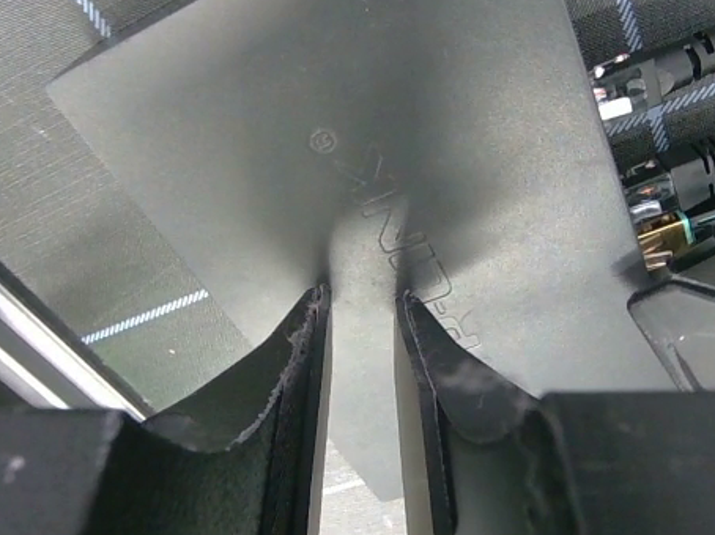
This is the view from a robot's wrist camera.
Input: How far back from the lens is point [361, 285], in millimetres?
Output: ~149 millimetres.
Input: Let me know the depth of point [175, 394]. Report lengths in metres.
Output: ~0.214 metres.
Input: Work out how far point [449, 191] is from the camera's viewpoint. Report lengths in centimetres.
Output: ~13.4 centimetres.
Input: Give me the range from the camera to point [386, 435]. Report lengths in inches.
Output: ~7.2 inches.
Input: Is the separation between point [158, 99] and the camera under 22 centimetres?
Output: Yes.
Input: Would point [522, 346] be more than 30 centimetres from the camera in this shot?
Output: No.
